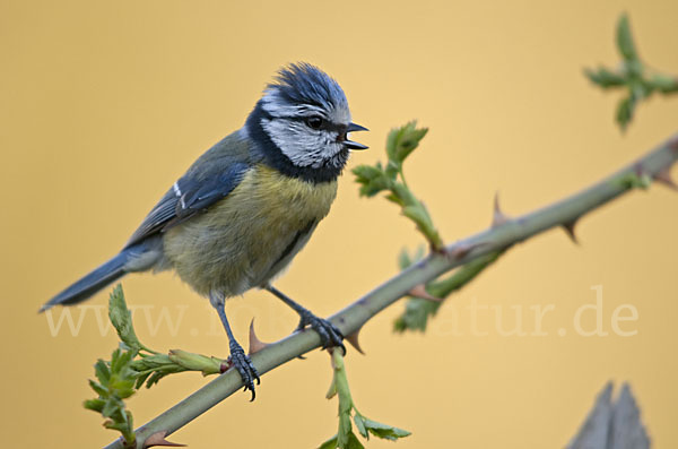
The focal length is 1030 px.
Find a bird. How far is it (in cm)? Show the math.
Position in the image: (245, 205)
Opposite edges: (42, 311), (342, 92)
Span in the image = √((342 - 42)² + (311 - 92)²) = 371 px
True span ≈ 10.4 cm
Distance from the camera = focal length · true span / span in the image = 1030 · 10.4 / 371 = 28.9 cm
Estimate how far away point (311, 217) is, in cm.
28.6
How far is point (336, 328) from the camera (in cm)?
22.4
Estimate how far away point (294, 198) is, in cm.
28.2
